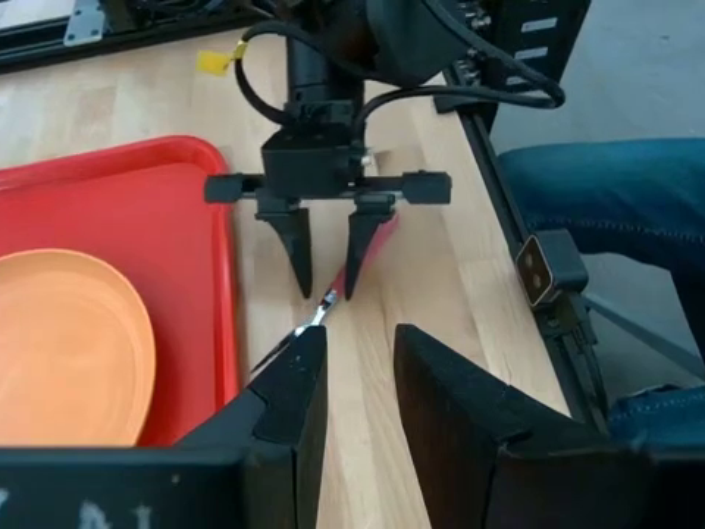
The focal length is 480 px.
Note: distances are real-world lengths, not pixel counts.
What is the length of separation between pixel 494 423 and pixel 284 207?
30.0 centimetres

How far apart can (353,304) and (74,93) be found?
448 millimetres

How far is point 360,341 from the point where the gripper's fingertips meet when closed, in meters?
0.266

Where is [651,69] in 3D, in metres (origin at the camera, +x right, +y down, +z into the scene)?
(0.960, -0.628, 1.603)

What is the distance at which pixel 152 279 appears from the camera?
0.411 m

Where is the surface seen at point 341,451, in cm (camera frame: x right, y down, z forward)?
(-0.8, 13.2, 33.3)

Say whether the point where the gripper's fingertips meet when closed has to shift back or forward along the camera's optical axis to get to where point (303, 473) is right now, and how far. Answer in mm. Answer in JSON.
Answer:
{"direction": "back", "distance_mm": 44}

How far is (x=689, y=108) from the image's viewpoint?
4.937 feet

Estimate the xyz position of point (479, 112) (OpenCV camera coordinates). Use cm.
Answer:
(12.7, -15.4, 49.2)

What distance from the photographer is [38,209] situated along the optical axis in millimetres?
463

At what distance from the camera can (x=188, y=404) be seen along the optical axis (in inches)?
13.92

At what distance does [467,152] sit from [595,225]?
0.971ft

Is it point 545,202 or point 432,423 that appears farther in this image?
point 545,202

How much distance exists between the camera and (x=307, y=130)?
12.53 inches

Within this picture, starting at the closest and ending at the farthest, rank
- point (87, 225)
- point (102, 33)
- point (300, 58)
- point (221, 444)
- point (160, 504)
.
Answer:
point (160, 504) → point (221, 444) → point (300, 58) → point (87, 225) → point (102, 33)

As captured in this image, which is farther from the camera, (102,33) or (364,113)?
(102,33)

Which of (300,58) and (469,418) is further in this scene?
(300,58)

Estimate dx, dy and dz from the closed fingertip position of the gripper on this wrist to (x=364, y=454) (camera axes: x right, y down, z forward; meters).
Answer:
(0.006, 0.112, 0.221)

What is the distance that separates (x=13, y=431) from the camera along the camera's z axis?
346 mm

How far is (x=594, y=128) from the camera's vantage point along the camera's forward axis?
1493mm

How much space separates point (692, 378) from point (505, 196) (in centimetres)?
91.0

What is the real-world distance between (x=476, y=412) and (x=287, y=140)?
0.263 metres

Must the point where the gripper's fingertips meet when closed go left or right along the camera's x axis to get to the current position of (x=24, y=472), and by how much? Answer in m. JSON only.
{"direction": "left", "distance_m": 0.026}

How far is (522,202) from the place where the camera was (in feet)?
2.177

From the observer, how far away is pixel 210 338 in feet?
1.247

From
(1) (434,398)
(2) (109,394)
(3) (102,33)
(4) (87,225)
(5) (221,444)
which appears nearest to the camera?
(5) (221,444)

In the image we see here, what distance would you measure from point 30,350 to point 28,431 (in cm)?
6.9
